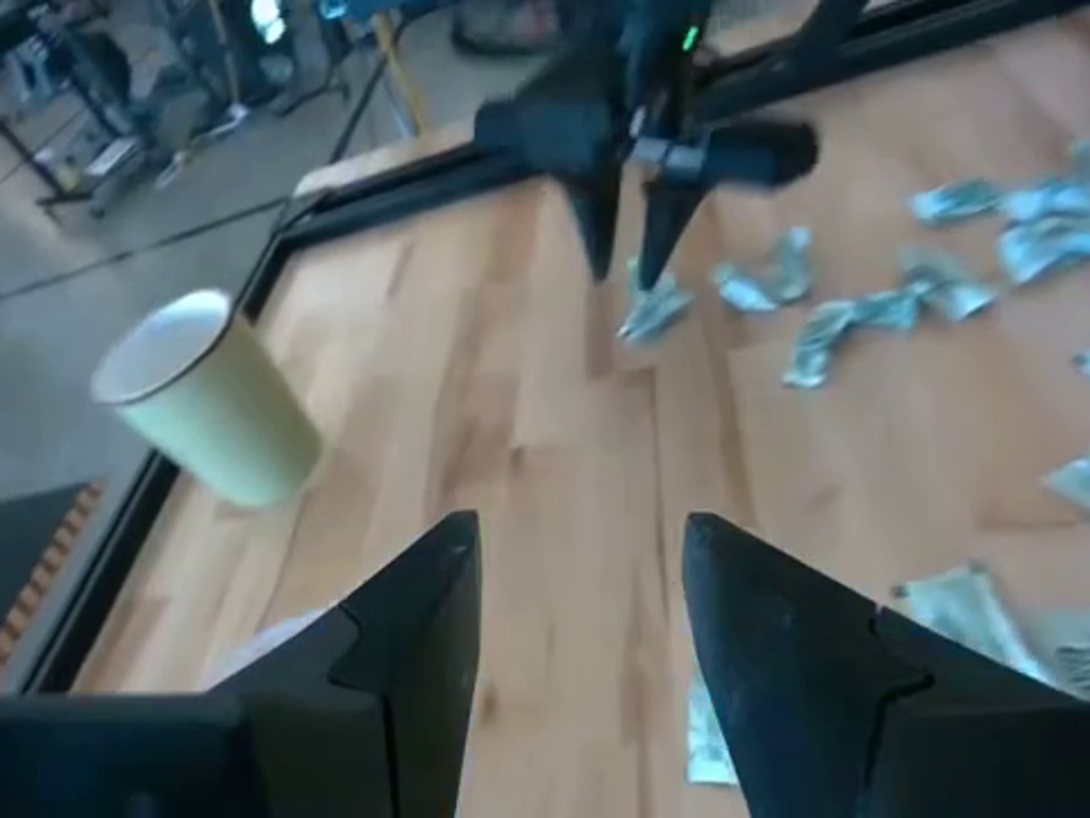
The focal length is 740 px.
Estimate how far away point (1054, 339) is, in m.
0.350
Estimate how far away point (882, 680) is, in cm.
6.1
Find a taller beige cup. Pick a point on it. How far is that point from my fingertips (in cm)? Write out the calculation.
Where the fingertips would meet: at (585, 544), depth: about 11.0 cm
Taller beige cup: at (189, 378), depth: about 41.0 cm
Forward = object depth - fingertip depth = 41.0 - 11.0 = 30.0 cm
Right of the fingertips: about -19.3 cm
Down from the fingertips: about -4.0 cm
Total distance = sqrt(forward^2 + right^2 + down^2) = sqrt(30.0^2 + (-19.3)^2 + (-4.0)^2) = 35.9 cm
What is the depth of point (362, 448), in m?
0.488
